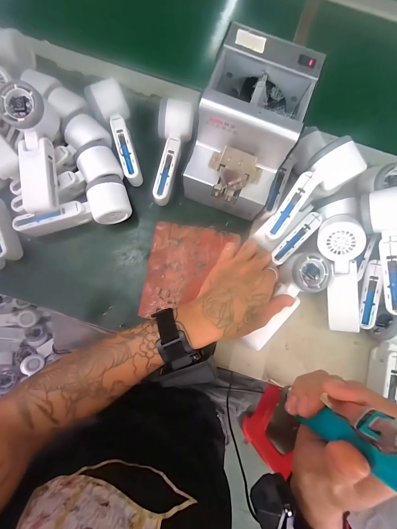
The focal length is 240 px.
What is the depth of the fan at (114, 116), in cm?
39.3
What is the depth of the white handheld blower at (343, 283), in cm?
35.7
